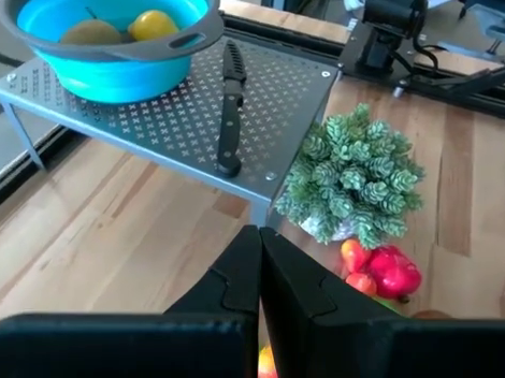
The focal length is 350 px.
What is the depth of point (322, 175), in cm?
31.2
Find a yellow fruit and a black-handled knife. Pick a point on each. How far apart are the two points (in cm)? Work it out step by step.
Yellow fruit: pixel (152, 27), depth: about 37.4 cm
Black-handled knife: pixel (233, 61), depth: about 39.4 cm
Difference in the image plane: about 9.4 cm
Depth difference = 39.4 - 37.4 = 2.0 cm
Total distance = sqrt(difference in the image plane^2 + depth difference^2) = sqrt(9.4^2 + 2.0^2) = 9.6 cm
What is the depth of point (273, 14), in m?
0.770
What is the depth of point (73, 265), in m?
0.384
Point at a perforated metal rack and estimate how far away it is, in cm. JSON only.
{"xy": [163, 127], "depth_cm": 33.1}
